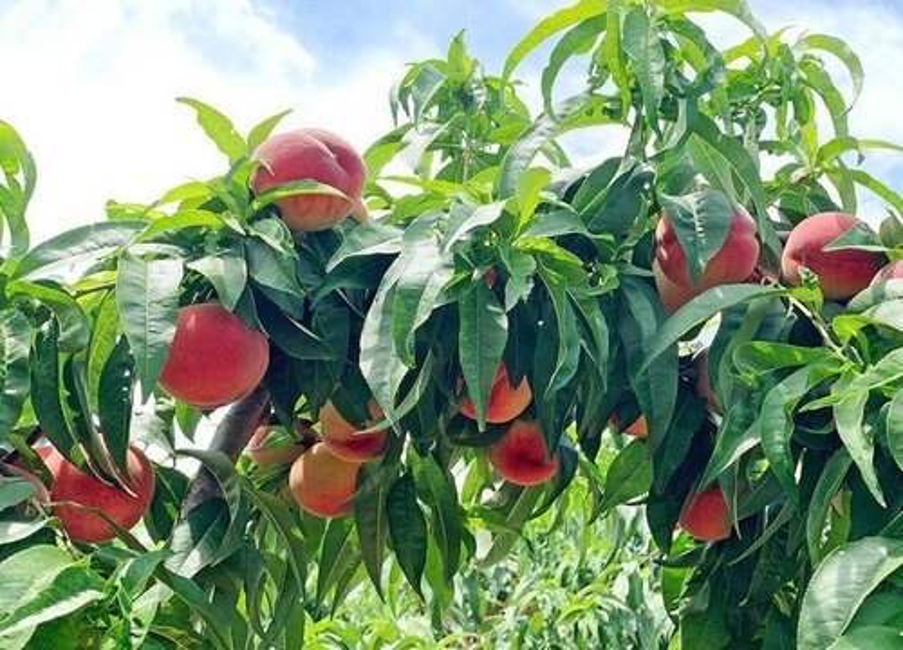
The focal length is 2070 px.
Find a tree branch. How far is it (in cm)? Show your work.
Position in the image: (228, 443)
Edge pixels: (183, 515), (262, 389)
Size in the image = √((262 − 183)² + (515 − 389)²) = 149 px
Physical size ≈ 11.3 cm
Distance from the camera = focal length × physical size ÷ size in the image = 2070 × 11.3 ÷ 149 = 157.0 cm
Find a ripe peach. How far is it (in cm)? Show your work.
Position in the image: (311, 167)
Edge pixels: (260, 145), (365, 212)
Size in the image = √((365 − 260)² + (212 − 145)²) = 125 px
Physical size ≈ 9.0 cm
Distance from the camera = focal length × physical size ÷ size in the image = 2070 × 9.0 ÷ 125 = 149.0 cm
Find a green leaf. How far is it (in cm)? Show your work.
Position in the image: (703, 313)
Edge pixels: (642, 367), (784, 289)
Size in the image = √((784 − 642)² + (367 − 289)²) = 162 px
Physical size ≈ 10.5 cm
Distance from the camera = focal length × physical size ÷ size in the image = 2070 × 10.5 ÷ 162 = 134.2 cm
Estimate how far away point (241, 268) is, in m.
1.364
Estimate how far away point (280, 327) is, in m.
1.425
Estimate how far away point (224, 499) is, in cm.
148.5
